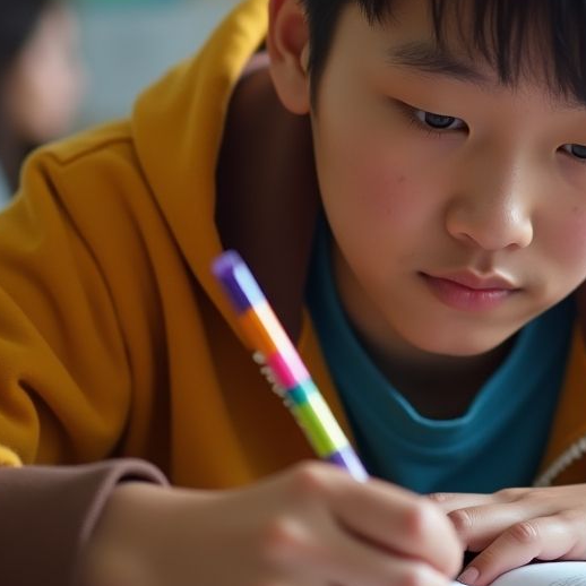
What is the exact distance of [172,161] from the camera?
0.99 metres

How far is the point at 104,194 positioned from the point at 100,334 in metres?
0.09

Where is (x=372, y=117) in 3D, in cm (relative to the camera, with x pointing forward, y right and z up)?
(84, 4, 10)

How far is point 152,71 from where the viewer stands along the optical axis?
3498 mm

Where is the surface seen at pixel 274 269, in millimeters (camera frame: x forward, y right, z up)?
(999, -12, 15)

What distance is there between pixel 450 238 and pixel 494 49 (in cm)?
11

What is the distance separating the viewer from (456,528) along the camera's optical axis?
770mm

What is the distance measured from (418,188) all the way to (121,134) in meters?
0.29

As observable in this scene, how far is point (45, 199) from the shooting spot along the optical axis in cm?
98

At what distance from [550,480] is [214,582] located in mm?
437

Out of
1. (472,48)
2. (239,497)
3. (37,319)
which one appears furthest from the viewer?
(37,319)

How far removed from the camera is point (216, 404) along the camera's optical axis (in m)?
0.98

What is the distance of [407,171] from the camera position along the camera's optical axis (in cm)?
82

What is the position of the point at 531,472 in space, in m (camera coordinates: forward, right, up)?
(1.05, 0.16, -0.12)

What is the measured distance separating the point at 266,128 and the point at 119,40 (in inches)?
101

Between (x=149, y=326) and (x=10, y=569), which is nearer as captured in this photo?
(x=10, y=569)

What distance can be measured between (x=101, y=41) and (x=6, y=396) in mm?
2770

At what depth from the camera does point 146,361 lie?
98 centimetres

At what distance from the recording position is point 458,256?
0.84 meters

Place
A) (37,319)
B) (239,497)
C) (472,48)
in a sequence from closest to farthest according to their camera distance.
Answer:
1. (239,497)
2. (472,48)
3. (37,319)

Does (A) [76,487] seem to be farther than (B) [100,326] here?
No

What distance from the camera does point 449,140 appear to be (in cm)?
81
